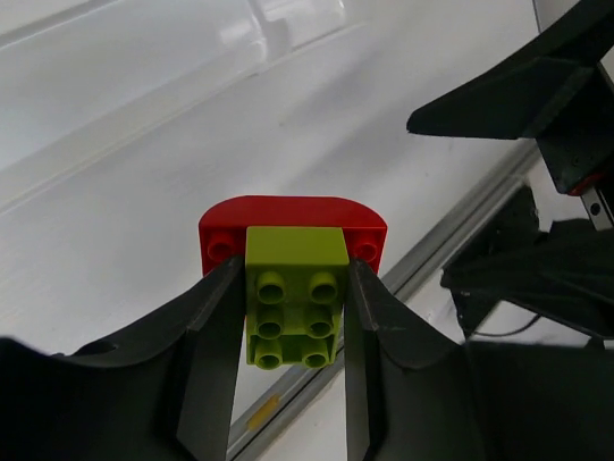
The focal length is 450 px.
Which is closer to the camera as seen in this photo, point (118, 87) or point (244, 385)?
point (118, 87)

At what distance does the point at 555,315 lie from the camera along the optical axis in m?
0.189

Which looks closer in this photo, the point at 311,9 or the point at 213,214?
the point at 213,214

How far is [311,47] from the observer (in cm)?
37.8

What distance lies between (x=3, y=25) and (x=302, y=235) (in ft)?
0.781

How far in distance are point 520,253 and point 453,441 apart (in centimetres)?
14.0

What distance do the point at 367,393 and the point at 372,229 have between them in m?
0.077

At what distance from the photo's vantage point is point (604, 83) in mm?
202

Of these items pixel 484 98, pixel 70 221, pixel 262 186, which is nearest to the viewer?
pixel 484 98

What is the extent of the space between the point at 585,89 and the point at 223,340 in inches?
8.25

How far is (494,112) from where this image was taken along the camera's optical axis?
0.734 ft

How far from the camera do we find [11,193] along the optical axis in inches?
10.51

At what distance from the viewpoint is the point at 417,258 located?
49.9 centimetres

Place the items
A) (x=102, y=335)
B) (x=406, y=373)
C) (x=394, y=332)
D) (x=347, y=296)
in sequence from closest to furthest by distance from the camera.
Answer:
(x=406, y=373)
(x=394, y=332)
(x=347, y=296)
(x=102, y=335)

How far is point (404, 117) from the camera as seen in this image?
45.7cm

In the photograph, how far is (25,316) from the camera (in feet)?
0.933

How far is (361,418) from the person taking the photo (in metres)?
0.089

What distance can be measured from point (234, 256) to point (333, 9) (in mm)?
320

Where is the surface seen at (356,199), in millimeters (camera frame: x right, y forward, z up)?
(49, 436, 31)

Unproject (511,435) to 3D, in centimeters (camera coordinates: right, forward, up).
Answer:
(1.6, 3.4, -1.6)

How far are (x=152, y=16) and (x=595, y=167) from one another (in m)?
0.283

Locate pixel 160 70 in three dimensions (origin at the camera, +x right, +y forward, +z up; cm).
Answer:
(-10.2, 30.7, 11.2)

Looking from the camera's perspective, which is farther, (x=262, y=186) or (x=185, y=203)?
(x=262, y=186)
